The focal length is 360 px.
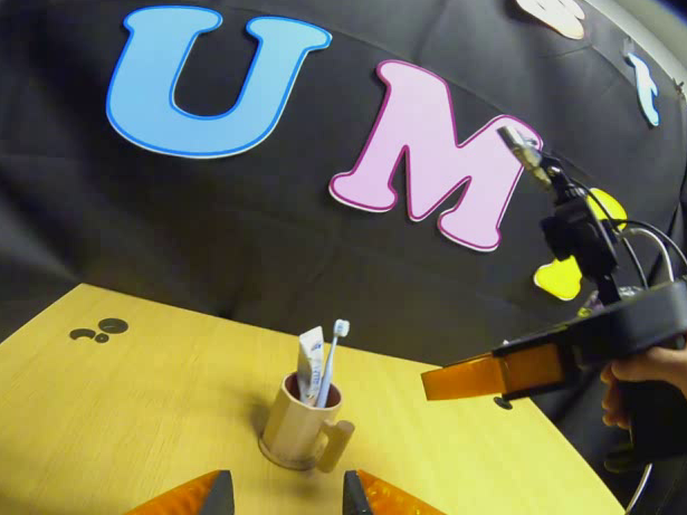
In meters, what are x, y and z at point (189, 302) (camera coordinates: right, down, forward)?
(-0.310, 0.096, 0.668)

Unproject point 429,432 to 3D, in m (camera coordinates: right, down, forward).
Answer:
(0.156, 0.327, 0.526)

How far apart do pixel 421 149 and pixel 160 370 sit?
59.0cm

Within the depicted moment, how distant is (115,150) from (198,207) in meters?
0.190

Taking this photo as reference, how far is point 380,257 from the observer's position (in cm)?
66.7

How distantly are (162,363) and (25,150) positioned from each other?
0.512m

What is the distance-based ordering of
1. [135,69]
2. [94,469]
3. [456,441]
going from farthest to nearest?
1. [456,441]
2. [135,69]
3. [94,469]

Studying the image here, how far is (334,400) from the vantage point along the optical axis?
0.392m

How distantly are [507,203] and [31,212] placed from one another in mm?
904

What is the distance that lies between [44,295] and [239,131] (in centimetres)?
53.9

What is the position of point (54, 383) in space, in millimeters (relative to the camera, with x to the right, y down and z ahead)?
(-379, 172, 327)

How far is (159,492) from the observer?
25.2 cm

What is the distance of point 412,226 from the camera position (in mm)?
649

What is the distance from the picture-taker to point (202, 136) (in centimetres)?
51.1

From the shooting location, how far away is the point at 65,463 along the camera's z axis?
0.742ft

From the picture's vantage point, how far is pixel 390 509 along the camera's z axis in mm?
98

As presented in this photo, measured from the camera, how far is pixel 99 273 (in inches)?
23.55

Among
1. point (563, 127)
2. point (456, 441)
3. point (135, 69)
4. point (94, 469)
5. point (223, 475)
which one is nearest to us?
point (223, 475)

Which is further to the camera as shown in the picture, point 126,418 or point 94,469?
point 126,418

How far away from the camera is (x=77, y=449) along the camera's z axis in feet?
0.829

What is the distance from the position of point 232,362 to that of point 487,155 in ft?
2.047

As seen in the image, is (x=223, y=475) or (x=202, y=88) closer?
(x=223, y=475)
